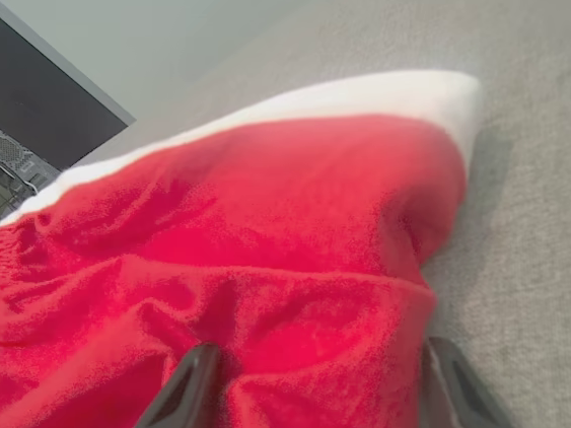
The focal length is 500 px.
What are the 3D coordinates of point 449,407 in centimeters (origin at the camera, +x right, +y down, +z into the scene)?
(2.6, 3.1, 7.6)

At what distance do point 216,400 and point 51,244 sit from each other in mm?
70

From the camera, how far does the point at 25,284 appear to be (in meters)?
0.13

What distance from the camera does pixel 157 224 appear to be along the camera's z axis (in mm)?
124

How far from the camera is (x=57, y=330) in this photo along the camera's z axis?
0.402 ft

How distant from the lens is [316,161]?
0.11 metres

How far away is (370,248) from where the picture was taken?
9.0cm

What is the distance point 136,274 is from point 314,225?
1.84 inches

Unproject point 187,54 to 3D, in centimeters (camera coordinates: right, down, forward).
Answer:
(-11.7, -18.9, 62.7)

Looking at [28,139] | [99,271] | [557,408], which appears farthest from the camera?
[28,139]

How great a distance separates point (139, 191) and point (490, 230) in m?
0.08

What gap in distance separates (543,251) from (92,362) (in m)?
0.10

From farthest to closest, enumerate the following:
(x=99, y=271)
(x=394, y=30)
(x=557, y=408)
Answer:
(x=394, y=30) > (x=99, y=271) > (x=557, y=408)

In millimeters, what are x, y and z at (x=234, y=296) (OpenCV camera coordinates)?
(-10, 17, 101)

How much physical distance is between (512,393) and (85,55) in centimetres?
66.7

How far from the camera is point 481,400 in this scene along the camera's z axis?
0.262 feet

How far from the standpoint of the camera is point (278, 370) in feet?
0.31

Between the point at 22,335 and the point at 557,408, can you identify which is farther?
the point at 22,335

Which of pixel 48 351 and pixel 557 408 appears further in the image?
pixel 48 351

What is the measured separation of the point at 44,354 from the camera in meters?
0.12

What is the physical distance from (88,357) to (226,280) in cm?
3.6

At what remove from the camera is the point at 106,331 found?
0.11 m

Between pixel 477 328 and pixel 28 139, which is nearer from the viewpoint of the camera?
pixel 477 328
